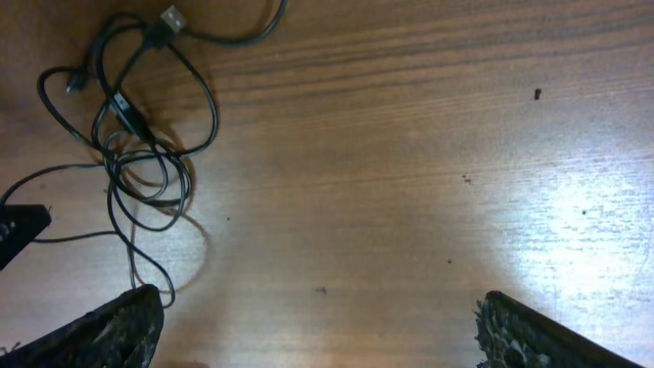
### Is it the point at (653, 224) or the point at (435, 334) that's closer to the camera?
The point at (653, 224) is closest.

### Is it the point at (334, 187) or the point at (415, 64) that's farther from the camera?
The point at (334, 187) is the farther one.

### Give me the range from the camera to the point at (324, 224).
The depth is 28.0 cm.

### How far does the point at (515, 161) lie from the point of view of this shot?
Its depth is about 23.1 cm.

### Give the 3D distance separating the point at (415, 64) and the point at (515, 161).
Close to 9.8 cm.

